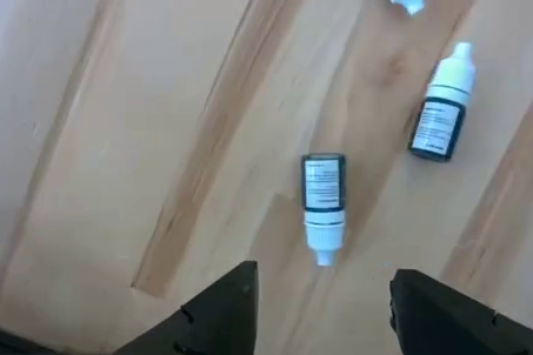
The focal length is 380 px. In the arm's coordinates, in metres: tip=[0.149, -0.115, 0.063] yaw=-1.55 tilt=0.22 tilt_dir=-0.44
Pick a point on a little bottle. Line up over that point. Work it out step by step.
Little bottle: pixel (322, 208)
Where the gripper would land: (303, 236)
Error right in the picture ≈ 0.007 m
Error up in the picture ≈ 0.014 m
Picture right, in the arm's axes = (cos(yaw), sin(yaw)) = (cos(-1.55), sin(-1.55)) = (0.021, -1.000)
Picture up, in the arm's axes = (-sin(yaw), cos(yaw)) = (1.000, 0.021)
Move = error right × picture right + error up × picture up = 0.007 × (0.021, -1.000) + 0.014 × (1.000, 0.021) = (0.014, -0.007) m
Target = tip + move = (0.149, -0.115) + (0.014, -0.007) = (0.163, -0.122) m
Distance to move = √(0.014² + (-0.007)²) = 0.016 m
Lined up already (within 0.02 m)? 0.016 < 0.02, so yes
